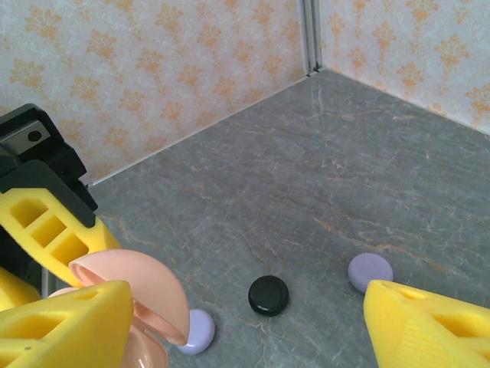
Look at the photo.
If the lid stays put and the black disc is nudged so they touch, which way is the black disc nudged, left or right, as the camera sees it?
=> left
If one sentence says the lid is not left of centre and another says the lid is not right of centre, which sentence is correct, the first or the second?
=> the second
Relative to the black disc, does the lid belong to the foreground or the background of the shot?
=> the foreground
Would the lid need a longer hook than the black disc to pull it in to the camera?
=> no
